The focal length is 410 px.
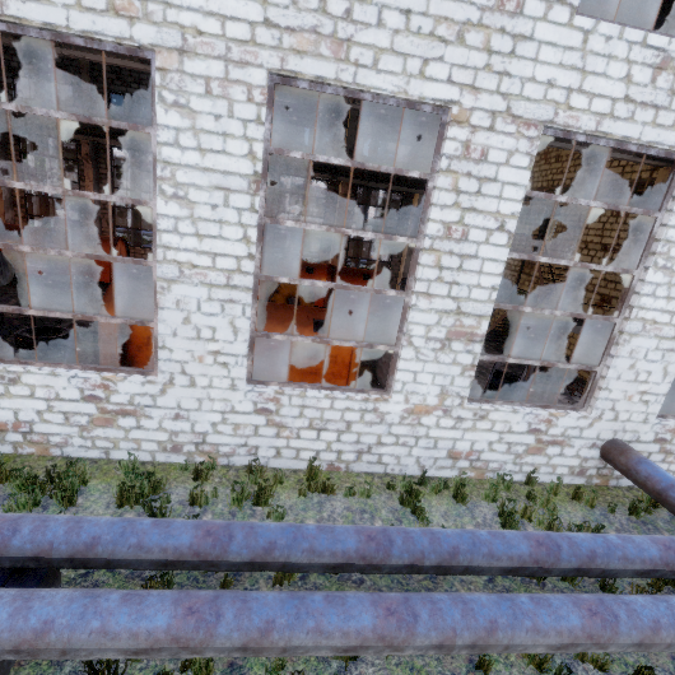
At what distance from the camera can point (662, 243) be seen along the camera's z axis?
26.0 ft

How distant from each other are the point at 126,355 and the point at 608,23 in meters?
11.4

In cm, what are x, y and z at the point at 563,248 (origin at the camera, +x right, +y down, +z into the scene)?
(990, -380, 1845)

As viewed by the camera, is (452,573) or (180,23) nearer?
(452,573)

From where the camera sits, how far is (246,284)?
7.16 meters

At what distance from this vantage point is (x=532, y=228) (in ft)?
68.5

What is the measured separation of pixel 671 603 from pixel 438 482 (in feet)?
12.8

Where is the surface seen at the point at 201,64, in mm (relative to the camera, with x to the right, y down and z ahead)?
(-1984, -3943, 6174)

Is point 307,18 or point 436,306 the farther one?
point 436,306

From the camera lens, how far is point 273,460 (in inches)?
325

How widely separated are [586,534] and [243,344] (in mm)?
6206

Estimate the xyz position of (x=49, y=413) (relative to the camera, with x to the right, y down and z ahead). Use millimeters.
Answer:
(-5366, 1430, 7366)

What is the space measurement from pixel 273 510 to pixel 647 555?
18.4 feet

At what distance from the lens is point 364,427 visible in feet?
27.2

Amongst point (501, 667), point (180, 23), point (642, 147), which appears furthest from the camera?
point (642, 147)

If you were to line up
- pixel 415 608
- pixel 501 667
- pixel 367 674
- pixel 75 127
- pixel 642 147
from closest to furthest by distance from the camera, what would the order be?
pixel 415 608 → pixel 367 674 → pixel 501 667 → pixel 642 147 → pixel 75 127

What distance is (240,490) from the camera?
6980mm

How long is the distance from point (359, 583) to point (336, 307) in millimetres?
16653

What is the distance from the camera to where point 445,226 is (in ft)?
24.0

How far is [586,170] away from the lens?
17751 mm

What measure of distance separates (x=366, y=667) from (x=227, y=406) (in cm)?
477

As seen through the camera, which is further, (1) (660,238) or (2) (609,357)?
(2) (609,357)

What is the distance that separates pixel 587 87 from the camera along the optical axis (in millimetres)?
6960
